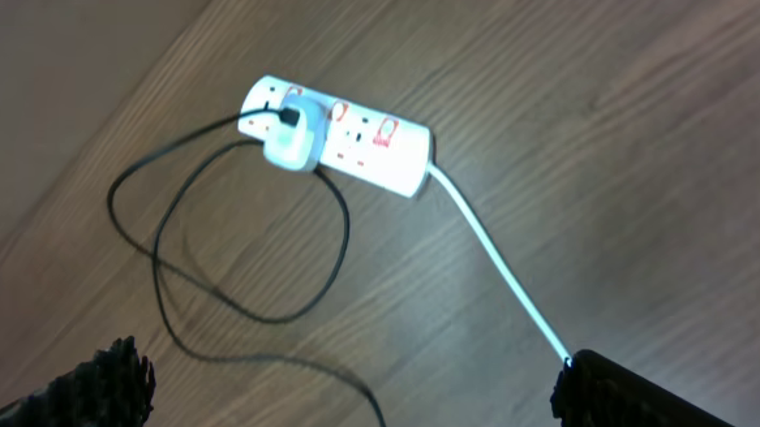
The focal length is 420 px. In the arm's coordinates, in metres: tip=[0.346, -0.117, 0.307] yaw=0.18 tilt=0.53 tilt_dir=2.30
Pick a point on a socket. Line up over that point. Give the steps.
Socket: pixel (377, 145)
Spot straight below the gripper: (464, 260)
Gap right in the picture ≈ -0.078 m
Gap up in the picture ≈ 0.108 m
Picture right, in the arm's axes = (cos(yaw), sin(yaw)) = (cos(0.18), sin(0.18)) = (0.984, 0.179)
Picture up, in the arm's axes = (-sin(yaw), cos(yaw)) = (-0.179, 0.984)
Move = gap right × picture right + gap up × picture up = -0.078 × (0.984, 0.179) + 0.108 × (-0.179, 0.984) = (-0.096, 0.092) m
New position = tip + move = (0.346, -0.117) + (-0.096, 0.092) = (0.250, -0.025) m
Distance to move = √((-0.096)² + 0.092²) = 0.133 m
Already lined up (within 0.02 m)? 0.133 ≥ 0.02, so no
